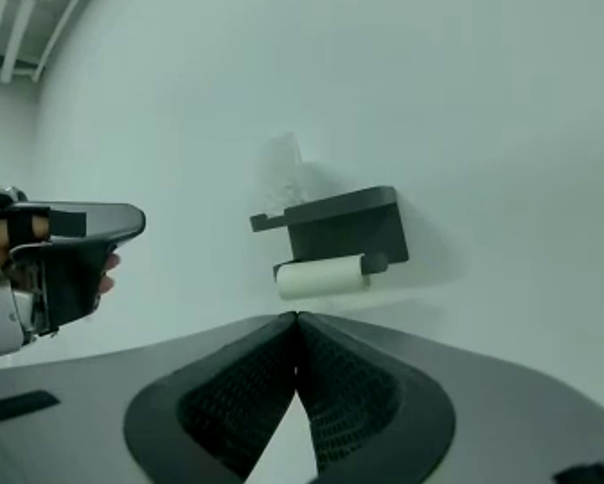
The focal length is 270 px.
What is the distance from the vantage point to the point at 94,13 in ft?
2.68

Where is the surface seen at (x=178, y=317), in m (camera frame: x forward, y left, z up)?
(0.590, 0.274, -0.177)

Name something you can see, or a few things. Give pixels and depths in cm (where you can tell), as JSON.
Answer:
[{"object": "hanging roll", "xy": [322, 277], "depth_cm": 29.1}, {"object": "holder", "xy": [340, 220]}]

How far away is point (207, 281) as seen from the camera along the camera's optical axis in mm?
522

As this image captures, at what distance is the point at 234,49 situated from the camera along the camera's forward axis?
0.42 metres

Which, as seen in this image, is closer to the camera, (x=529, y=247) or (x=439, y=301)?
(x=529, y=247)

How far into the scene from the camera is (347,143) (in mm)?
345

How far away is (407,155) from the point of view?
0.31 meters

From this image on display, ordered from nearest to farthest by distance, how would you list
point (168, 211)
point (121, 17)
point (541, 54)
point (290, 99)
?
1. point (541, 54)
2. point (290, 99)
3. point (168, 211)
4. point (121, 17)

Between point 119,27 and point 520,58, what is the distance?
115.6 centimetres

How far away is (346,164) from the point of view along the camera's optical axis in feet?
1.16

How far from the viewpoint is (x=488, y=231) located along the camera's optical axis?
0.918 feet

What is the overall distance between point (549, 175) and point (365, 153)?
0.733ft

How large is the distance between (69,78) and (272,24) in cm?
138.5

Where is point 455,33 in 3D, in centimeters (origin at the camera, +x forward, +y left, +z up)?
(24.9, -19.8, 25.2)

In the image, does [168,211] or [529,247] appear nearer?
[529,247]

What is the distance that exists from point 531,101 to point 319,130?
0.28 metres

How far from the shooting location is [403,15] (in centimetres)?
27.3
